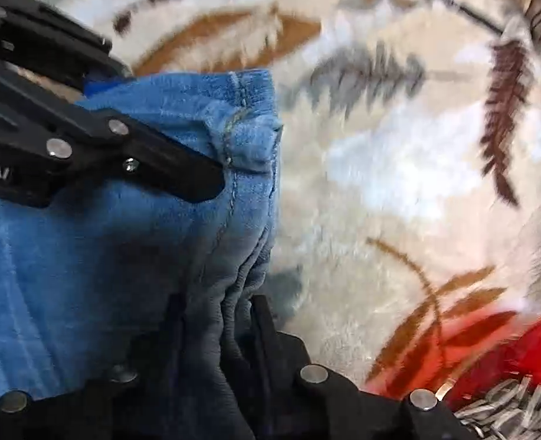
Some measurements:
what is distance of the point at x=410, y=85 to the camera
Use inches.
10.0
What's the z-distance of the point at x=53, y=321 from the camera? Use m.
0.111
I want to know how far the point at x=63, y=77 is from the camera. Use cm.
13.3
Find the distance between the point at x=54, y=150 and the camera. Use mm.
81
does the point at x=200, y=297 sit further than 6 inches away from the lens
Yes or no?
no
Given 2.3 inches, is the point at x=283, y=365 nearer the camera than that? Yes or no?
no
